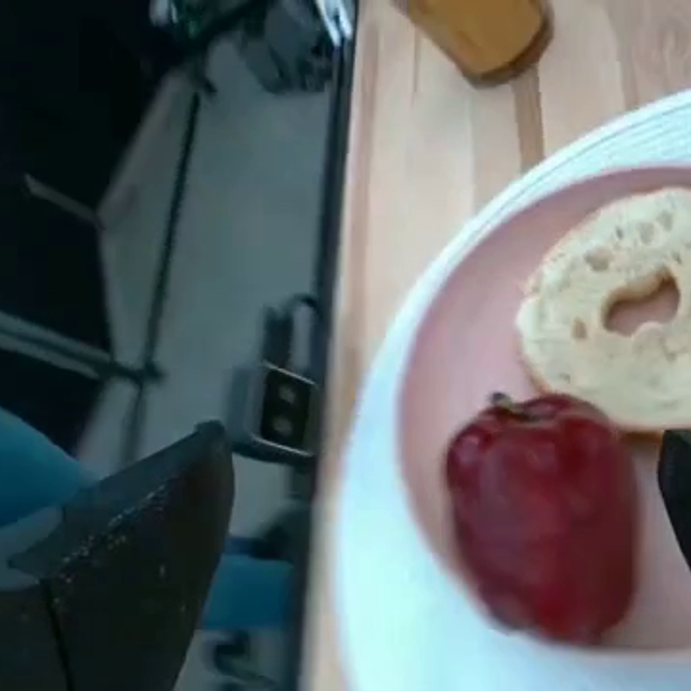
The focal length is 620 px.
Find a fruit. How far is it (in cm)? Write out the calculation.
Location: (542, 509)
Opposite edges: (540, 398), (540, 636)
Apparent size = 636 - 398 = 238 px
Real size ≈ 8.0 cm
Depth = focal length · real size / apparent size = 620 · 8.0 / 238 = 20.8 cm
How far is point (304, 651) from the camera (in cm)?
32.5
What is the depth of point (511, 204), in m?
0.332
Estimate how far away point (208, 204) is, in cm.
254.2
